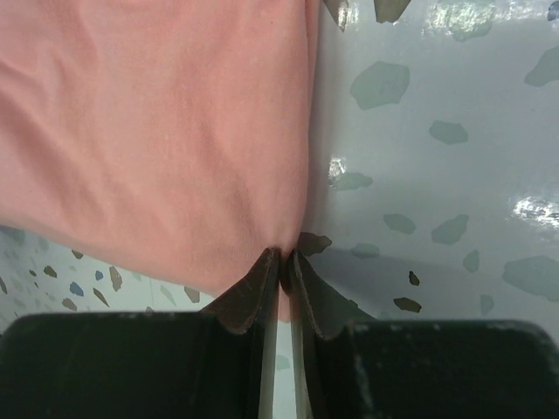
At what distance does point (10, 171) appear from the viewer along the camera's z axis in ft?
0.600

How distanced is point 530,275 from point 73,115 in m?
0.207

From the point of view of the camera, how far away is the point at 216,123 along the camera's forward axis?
14.0 cm

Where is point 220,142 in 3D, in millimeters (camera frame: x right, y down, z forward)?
(-27, -30, 142)

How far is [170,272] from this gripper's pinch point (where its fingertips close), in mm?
61

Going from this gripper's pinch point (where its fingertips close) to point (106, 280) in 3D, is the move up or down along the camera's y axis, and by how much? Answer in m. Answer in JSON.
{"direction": "down", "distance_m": 0.028}

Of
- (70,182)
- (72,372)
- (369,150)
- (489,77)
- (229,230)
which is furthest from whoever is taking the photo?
(70,182)

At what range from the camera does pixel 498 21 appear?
93mm

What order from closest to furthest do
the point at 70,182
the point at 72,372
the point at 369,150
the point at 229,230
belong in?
the point at 72,372
the point at 369,150
the point at 229,230
the point at 70,182

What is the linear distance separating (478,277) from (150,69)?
0.499 feet

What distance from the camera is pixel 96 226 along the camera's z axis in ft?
0.575

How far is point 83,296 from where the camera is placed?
0.866 ft

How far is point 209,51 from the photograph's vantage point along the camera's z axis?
0.131m

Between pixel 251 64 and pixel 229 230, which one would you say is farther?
pixel 229 230

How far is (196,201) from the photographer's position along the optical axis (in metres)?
0.154

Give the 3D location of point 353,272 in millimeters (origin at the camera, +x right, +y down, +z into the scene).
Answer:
(28, 24, 143)

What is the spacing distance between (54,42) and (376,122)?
6.09 inches

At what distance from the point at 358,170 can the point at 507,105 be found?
0.050 metres

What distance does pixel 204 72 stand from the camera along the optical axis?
0.441ft

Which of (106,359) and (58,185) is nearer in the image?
(106,359)

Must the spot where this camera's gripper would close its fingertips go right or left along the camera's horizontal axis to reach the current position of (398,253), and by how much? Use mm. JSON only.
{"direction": "right", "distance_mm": 44}

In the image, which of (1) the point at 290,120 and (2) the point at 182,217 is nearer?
(1) the point at 290,120

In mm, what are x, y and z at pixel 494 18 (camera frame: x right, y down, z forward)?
(58, -54, 94)

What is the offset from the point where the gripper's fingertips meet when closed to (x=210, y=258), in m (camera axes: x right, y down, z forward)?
(-0.033, 0.002, 0.009)

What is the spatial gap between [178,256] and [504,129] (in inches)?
5.48

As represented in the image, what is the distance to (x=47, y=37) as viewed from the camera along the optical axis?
160mm

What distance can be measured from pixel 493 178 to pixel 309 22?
0.258ft
